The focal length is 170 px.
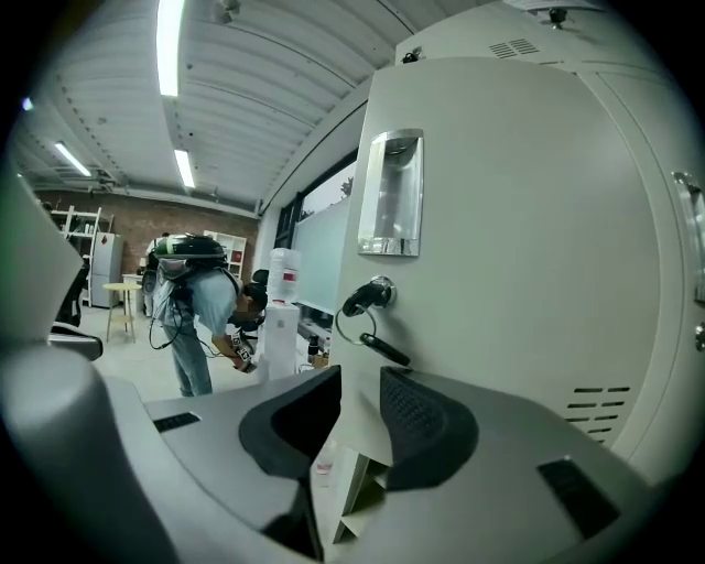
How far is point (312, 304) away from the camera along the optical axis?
2.101 m

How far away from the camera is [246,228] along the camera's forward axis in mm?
3872

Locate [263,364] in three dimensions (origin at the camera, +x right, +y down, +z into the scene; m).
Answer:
(-0.812, 0.726, 1.315)

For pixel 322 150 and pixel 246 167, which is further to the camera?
pixel 246 167

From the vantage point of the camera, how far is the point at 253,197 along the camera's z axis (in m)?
3.600

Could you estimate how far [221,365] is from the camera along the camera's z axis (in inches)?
62.75

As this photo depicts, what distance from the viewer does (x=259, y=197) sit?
3.580m

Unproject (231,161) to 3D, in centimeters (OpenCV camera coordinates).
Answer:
(-216.5, -216.5, 217.3)

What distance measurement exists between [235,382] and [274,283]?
113.1cm

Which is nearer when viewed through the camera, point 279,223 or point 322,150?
point 322,150

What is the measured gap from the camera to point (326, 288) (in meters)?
1.877

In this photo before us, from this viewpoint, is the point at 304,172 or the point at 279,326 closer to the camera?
the point at 279,326

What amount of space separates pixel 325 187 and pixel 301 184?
2.356ft

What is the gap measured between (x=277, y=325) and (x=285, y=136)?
2437 mm

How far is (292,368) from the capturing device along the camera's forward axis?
4.720 feet

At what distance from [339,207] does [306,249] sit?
2.782 feet

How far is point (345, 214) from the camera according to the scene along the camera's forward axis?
1722mm

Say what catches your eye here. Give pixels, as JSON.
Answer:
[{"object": "handle", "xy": [393, 193]}]
